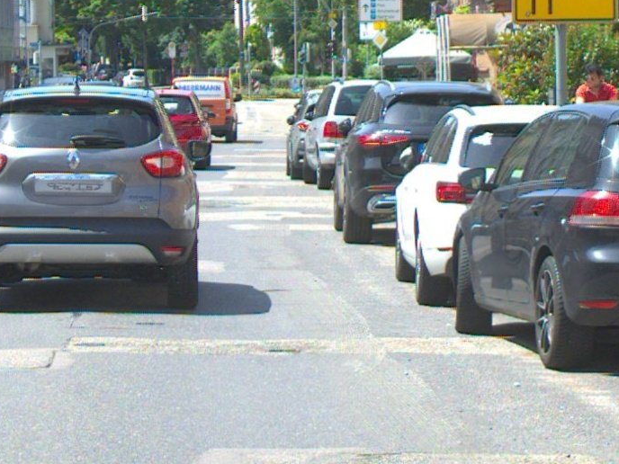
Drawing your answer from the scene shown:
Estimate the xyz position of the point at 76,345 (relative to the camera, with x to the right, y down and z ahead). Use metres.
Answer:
(-1.55, 0.75, 20.42)

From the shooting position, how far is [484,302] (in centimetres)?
1960

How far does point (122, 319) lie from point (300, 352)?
2731mm

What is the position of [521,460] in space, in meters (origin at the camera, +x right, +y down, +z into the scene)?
(0.93, 1.00, 13.73)

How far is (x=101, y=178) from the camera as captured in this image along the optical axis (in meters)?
20.9

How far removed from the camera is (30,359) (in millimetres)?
19100

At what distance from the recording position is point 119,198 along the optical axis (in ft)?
68.6

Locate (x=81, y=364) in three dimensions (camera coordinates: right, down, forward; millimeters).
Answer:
(-1373, 794, 18535)

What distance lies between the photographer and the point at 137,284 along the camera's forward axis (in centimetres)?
2092

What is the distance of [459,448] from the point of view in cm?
1430

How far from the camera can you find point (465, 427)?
49.7ft

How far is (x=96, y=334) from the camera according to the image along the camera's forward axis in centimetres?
2076

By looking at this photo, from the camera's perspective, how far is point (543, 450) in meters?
14.3
